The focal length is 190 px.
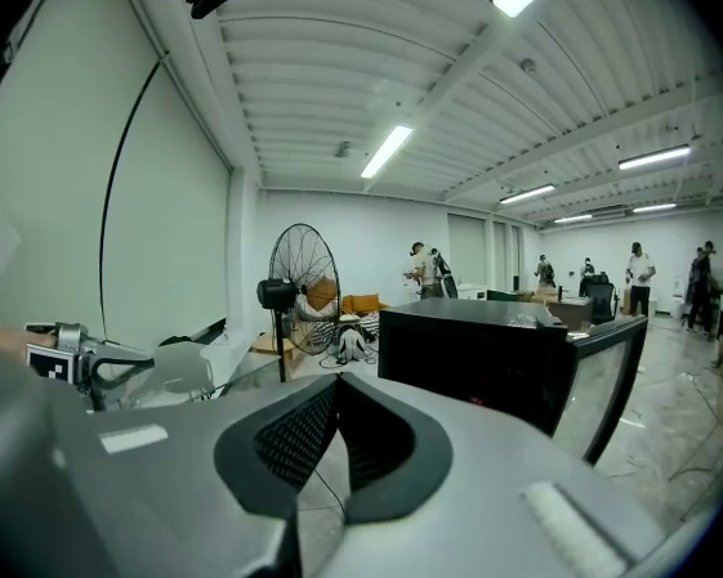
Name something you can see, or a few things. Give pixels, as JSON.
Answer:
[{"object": "fridge", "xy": [473, 354]}]

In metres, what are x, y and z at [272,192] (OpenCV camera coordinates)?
(-1.841, -2.041, 3.563)

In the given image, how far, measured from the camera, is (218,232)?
7.045 feet

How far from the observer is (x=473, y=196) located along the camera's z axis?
4466 millimetres

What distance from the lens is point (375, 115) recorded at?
1.978m

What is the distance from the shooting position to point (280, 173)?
3.258m

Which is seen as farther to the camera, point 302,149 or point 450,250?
point 450,250

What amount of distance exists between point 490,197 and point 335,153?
4.358 metres

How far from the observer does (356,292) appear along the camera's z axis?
423.6 cm

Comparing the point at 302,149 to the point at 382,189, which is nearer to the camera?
the point at 302,149

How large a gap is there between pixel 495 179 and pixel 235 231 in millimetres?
4745

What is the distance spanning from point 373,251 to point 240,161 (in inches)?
121.18

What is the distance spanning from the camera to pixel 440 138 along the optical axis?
7.964ft

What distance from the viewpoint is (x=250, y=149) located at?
2259mm

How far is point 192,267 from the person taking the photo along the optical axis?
5.054ft

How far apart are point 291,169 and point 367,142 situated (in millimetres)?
1554

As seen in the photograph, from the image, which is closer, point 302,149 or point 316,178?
point 302,149

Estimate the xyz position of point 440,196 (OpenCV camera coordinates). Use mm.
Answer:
(2041, -2327, 4555)
